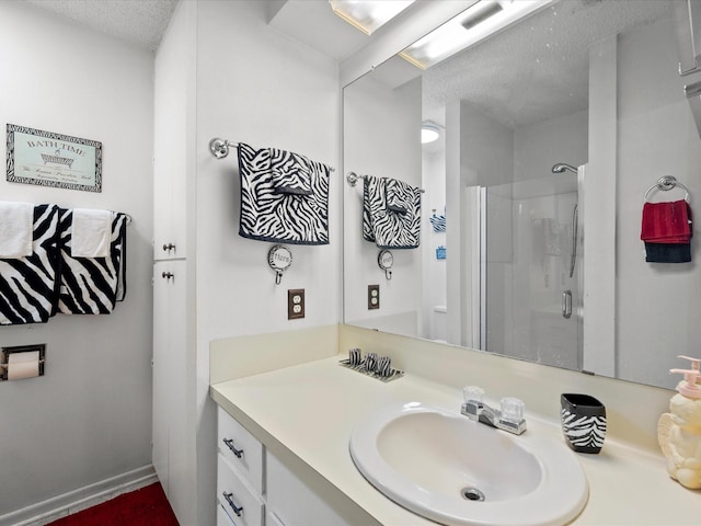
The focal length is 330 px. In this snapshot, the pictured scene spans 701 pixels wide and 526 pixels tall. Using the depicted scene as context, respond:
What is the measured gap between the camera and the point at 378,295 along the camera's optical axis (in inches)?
56.7

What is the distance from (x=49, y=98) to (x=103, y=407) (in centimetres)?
148

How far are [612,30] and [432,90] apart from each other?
1.80 feet

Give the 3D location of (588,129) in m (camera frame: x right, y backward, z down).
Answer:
(0.61, -0.85, -0.34)

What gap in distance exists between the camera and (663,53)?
0.75 meters

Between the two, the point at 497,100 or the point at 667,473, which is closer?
the point at 667,473

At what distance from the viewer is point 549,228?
0.93 meters

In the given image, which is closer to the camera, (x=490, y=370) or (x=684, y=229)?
(x=684, y=229)

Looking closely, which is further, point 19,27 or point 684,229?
point 19,27

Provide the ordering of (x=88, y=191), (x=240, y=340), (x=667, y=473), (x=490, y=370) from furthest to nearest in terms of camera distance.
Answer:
(x=88, y=191), (x=240, y=340), (x=490, y=370), (x=667, y=473)

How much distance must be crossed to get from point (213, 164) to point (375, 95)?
29.8 inches

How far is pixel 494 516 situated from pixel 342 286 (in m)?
1.07

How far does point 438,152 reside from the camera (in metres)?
1.22

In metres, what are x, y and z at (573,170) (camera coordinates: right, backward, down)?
(0.59, -0.88, -0.24)

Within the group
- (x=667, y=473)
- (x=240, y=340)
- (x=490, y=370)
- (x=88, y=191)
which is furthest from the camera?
(x=88, y=191)

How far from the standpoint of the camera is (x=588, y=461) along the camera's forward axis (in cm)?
72

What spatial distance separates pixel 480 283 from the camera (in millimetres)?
1094

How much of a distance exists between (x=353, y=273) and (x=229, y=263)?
21.3 inches

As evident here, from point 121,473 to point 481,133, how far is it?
7.54 feet

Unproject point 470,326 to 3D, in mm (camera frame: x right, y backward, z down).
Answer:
(395, -1099, 207)

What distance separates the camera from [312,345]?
4.73 feet

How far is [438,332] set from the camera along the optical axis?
1.18 m

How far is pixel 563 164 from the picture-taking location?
2.95ft
